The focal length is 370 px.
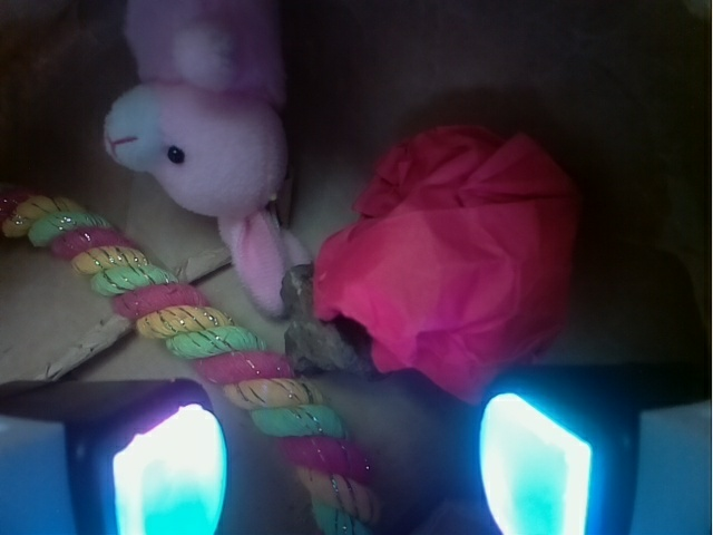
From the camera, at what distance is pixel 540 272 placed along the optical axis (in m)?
0.06

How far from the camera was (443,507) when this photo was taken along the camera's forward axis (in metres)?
0.10

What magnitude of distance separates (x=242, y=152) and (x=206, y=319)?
46 mm

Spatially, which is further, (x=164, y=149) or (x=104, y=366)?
(x=104, y=366)

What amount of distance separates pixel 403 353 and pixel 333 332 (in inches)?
0.82

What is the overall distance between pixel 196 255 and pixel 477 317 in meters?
0.09

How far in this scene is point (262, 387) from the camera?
0.10 m

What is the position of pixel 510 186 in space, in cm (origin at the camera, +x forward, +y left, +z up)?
(6.4, -3.1, 1.5)

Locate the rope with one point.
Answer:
(223, 351)

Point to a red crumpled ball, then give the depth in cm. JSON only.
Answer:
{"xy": [457, 258], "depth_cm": 6.3}

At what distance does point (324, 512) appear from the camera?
0.299 ft

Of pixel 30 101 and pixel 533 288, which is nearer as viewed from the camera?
pixel 533 288

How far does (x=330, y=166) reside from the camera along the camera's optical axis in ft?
0.37

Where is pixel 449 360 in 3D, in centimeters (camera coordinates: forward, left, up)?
(7.0, -2.1, -1.7)

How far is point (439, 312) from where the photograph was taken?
0.06 m

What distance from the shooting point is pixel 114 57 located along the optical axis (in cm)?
12.8

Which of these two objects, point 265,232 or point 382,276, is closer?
point 382,276

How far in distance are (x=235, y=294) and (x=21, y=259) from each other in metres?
0.08

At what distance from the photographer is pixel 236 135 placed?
0.273 feet

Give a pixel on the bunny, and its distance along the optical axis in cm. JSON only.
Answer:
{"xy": [206, 140], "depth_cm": 8.2}
